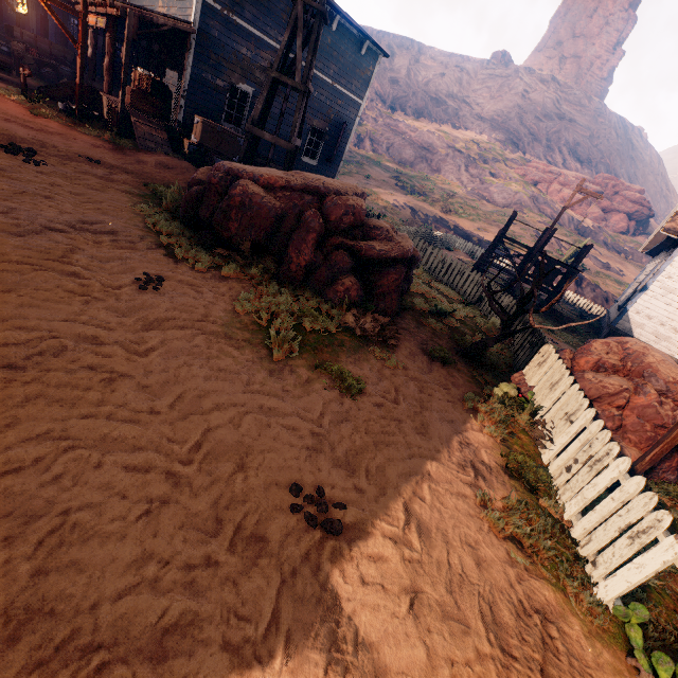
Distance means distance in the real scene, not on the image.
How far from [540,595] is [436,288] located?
10.00 meters

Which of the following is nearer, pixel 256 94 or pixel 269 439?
pixel 269 439

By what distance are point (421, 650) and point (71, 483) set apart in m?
2.57

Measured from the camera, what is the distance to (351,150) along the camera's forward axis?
151 ft

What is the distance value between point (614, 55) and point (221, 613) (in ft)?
333

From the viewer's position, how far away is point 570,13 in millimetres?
68938

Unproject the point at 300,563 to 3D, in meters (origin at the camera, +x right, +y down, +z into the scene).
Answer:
(-0.28, 1.60, 2.42)

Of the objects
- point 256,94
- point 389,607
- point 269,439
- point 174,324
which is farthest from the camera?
point 256,94

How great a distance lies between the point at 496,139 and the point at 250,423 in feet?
235

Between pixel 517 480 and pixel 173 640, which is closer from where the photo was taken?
pixel 173 640

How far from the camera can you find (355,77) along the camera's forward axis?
51.1 ft

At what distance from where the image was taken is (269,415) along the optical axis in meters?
3.54

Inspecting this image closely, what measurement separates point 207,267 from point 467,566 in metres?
5.45

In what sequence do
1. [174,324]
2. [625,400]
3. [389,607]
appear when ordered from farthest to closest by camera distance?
1. [625,400]
2. [174,324]
3. [389,607]

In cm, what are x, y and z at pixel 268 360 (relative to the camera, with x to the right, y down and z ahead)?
(-90, 28, 432)

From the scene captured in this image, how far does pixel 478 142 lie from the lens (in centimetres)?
5566

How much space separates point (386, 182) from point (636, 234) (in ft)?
124

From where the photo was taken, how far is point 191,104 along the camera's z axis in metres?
12.6

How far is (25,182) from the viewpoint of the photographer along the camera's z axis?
6.00 metres

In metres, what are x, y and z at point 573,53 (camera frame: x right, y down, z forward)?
(47.50, -57.80, 68.62)

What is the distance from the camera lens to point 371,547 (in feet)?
8.86

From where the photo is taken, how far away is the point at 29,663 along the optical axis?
5.15 ft

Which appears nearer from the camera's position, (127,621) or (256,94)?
(127,621)
